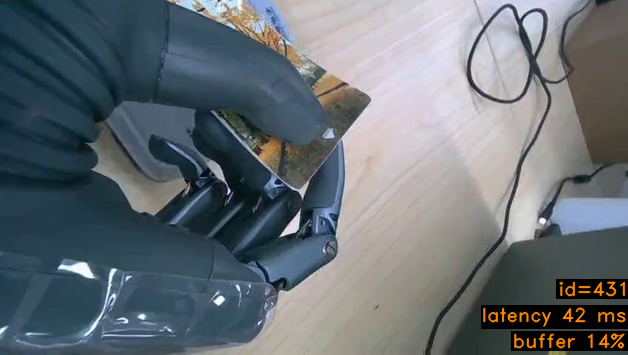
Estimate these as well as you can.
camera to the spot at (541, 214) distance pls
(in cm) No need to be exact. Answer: About 46 cm.
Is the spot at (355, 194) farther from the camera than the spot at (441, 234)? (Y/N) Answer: N.
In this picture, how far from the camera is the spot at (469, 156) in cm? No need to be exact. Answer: Close to 36 cm.
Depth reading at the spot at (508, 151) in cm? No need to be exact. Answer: Roughly 41 cm from the viewpoint.
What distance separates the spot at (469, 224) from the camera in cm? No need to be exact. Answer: The depth is 36 cm.
